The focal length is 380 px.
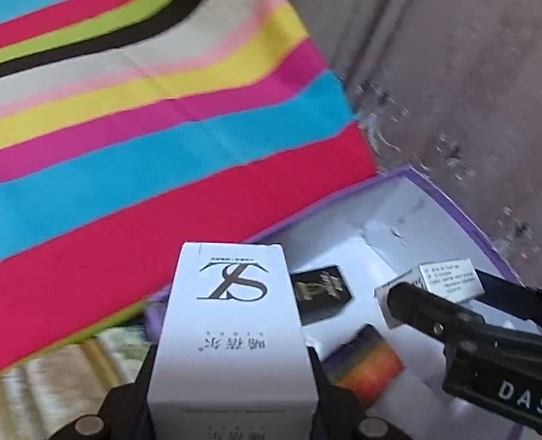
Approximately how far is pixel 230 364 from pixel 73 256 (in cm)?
15.7

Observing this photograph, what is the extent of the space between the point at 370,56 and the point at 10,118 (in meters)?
0.906

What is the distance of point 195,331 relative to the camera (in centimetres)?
10.3

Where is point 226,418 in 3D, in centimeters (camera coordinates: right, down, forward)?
(-1.0, 4.9, 8.4)

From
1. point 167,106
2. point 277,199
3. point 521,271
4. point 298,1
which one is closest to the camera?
point 277,199

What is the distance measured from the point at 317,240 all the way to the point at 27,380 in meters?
0.269

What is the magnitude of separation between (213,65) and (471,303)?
0.351 meters

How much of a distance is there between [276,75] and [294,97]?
0.033 meters

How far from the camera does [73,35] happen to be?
38.1cm

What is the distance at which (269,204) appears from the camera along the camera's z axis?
284 millimetres

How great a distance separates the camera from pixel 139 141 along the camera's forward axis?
0.940 feet

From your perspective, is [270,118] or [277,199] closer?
[277,199]

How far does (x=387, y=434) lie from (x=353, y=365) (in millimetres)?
243

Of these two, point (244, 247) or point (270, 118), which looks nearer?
point (244, 247)

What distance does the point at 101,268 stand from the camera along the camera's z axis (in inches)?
8.12

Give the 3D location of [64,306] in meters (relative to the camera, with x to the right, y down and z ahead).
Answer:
(-0.114, 0.046, 0.183)

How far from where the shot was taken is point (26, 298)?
0.177 m

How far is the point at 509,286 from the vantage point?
0.639 feet

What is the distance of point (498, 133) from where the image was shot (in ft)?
2.648

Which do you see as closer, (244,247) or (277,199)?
(244,247)

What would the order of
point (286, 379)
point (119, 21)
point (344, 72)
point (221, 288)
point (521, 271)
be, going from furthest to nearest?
point (344, 72) → point (521, 271) → point (119, 21) → point (221, 288) → point (286, 379)

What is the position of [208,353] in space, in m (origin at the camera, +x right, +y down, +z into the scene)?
(-0.016, 0.036, 0.096)

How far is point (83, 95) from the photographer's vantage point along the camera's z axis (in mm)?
309
